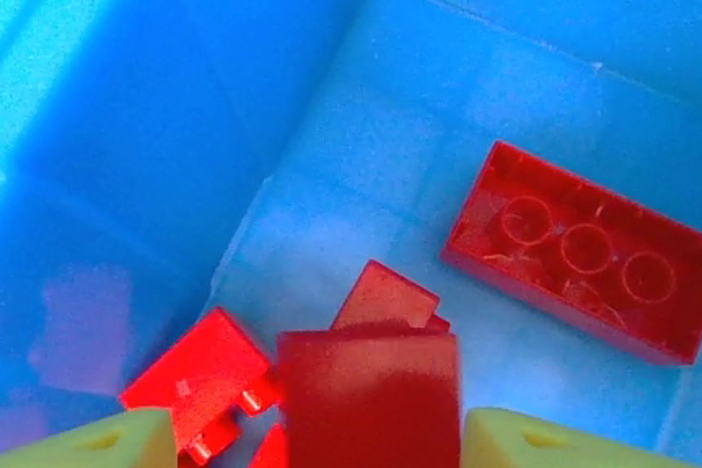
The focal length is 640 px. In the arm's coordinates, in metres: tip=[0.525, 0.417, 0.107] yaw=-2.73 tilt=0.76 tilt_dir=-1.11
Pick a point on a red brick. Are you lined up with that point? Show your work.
Red brick: at (372, 457)
Going straight down, the gripper lands at: (324, 431)
Gap right in the image: about 0.009 m
Gap up in the image: about -0.005 m
Image right, in the arm's axes = (cos(yaw), sin(yaw)) = (cos(-2.73), sin(-2.73)) = (-0.916, -0.400)
Image up, in the arm's axes = (-sin(yaw), cos(yaw)) = (0.400, -0.916)
Move = gap right * image right + gap up * image up = 0.009 * (-0.916, -0.400) + (-0.005) * (0.400, -0.916) = (-0.010, 0.001) m
New position = tip + move = (0.525, 0.417) + (-0.010, 0.001) = (0.515, 0.418) m
Length of the move = sqrt((-0.010)^2 + 0.001^2) = 0.010 m
Lined up (within 0.02 m)? 0.010 < 0.02, so yes
